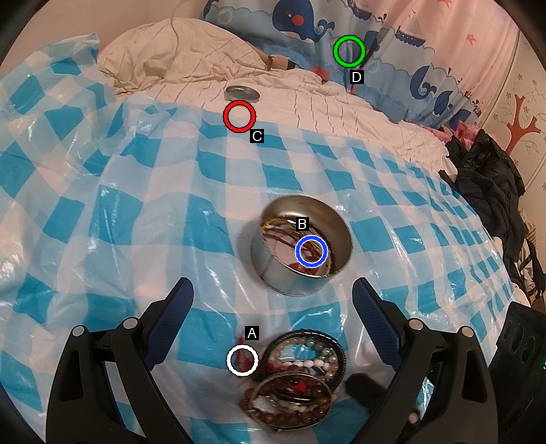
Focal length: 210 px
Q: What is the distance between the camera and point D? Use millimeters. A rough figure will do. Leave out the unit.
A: 666
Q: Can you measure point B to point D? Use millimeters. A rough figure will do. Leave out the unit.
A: 967
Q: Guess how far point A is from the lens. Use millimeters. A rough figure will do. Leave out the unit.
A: 152
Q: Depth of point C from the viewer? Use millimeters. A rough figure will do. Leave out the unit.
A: 410
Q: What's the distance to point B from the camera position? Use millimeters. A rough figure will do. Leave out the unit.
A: 236
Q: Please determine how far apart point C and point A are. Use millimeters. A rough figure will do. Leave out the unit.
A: 433
